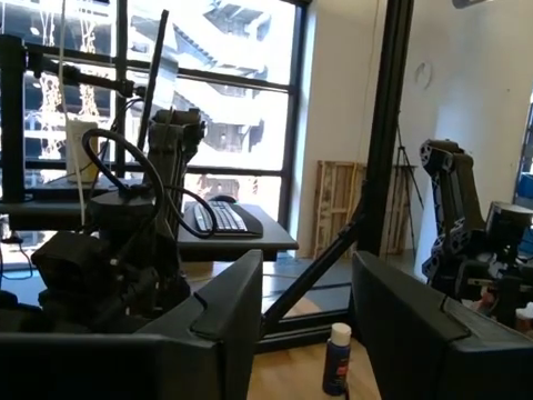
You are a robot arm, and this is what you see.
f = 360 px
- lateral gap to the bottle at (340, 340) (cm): 8.3 right
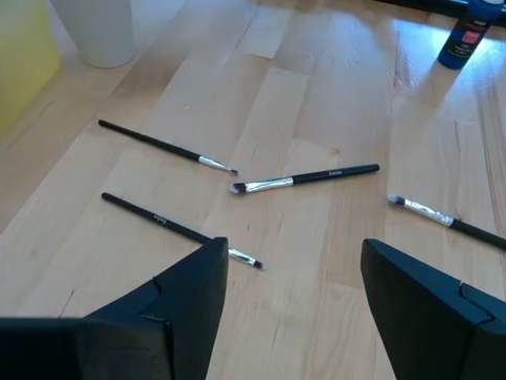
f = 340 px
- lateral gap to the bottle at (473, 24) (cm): 21.9 right
